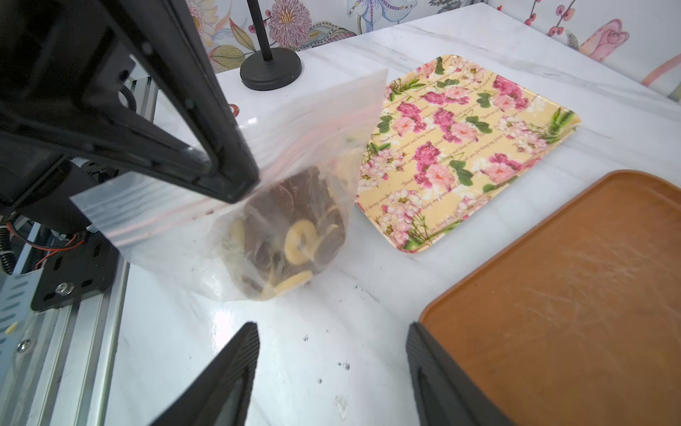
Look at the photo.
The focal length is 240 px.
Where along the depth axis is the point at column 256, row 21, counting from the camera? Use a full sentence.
In this image, the depth of the point at column 256, row 21 is roughly 0.374 m.
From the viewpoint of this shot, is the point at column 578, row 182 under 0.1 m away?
No
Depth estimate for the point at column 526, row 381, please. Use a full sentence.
The range from the camera to the point at column 526, row 381 is 0.172 m.
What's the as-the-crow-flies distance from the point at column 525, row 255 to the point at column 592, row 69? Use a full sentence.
Taking depth into account, the point at column 525, row 255 and the point at column 592, row 69 are 0.358 m apart.
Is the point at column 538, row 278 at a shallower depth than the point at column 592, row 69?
Yes
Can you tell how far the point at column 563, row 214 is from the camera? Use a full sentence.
The distance from the camera to the point at column 563, row 214 is 0.238 m.
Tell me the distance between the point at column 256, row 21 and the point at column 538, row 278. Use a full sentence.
The Euclidean distance from the point at column 256, row 21 to the point at column 538, row 278 measures 0.475 m.
